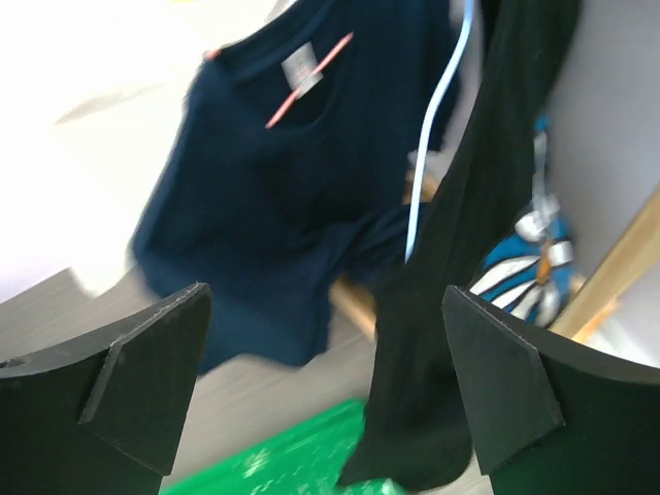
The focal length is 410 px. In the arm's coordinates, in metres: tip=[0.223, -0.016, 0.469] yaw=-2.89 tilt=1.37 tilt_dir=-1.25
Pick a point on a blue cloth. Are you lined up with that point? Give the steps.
Blue cloth: at (260, 213)
Spot straight below the gripper: (438, 414)
Gap right in the picture: about -0.117 m
Gap up in the picture: about 0.150 m
Picture right, in the arm's axes = (cos(yaw), sin(yaw)) = (cos(-2.89), sin(-2.89)) = (-0.969, -0.249)
Picture up, in the arm's axes = (-sin(yaw), cos(yaw)) = (0.249, -0.969)
Move = gap right * picture right + gap up * picture up = -0.117 * (-0.969, -0.249) + 0.150 * (0.249, -0.969) = (0.151, -0.116) m
Goal = tip + move = (0.223, -0.016) + (0.151, -0.116) = (0.374, -0.132) m
Distance to move = sqrt(0.151^2 + (-0.116)^2) = 0.190 m
Lined up (within 0.02 m)? 0.190 >= 0.02, so no
